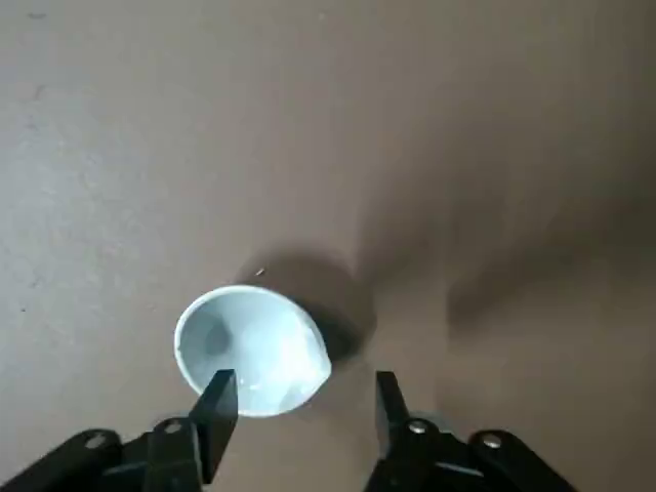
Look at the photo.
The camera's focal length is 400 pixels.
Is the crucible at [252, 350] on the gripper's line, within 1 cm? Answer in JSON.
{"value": false}

